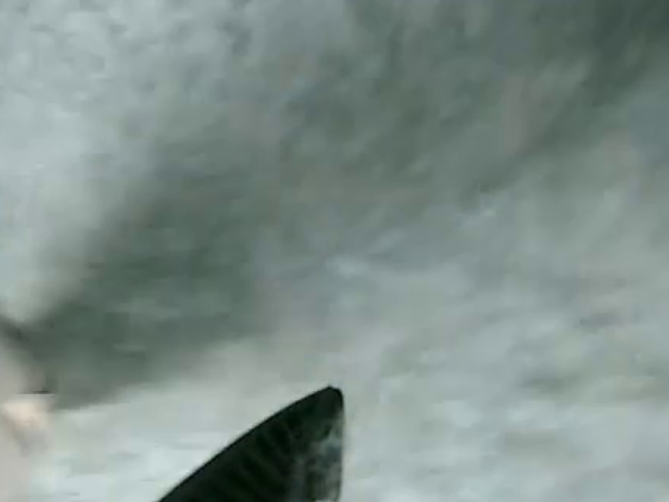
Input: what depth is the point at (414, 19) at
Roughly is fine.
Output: Maybe 16 centimeters.
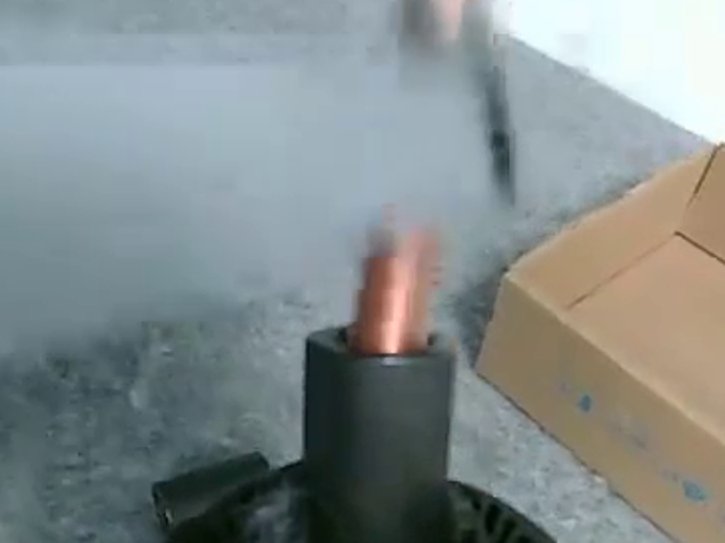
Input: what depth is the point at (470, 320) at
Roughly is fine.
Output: Maybe 36 centimeters.
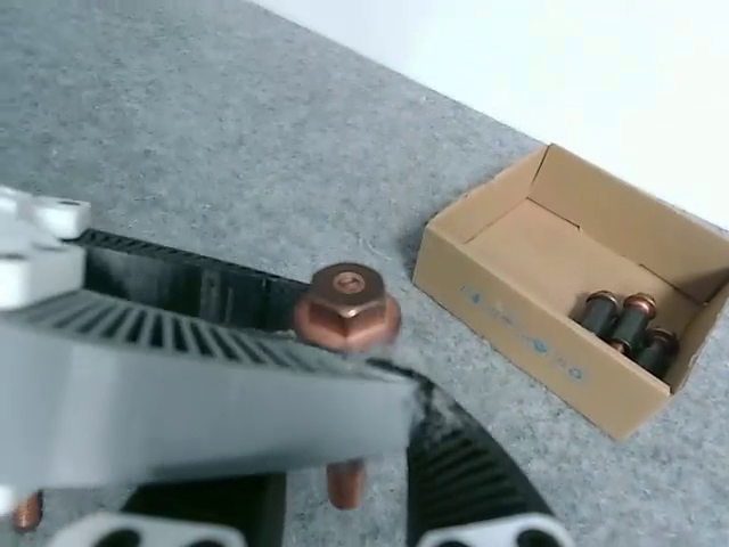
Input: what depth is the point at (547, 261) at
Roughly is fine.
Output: Maybe 37 centimeters.
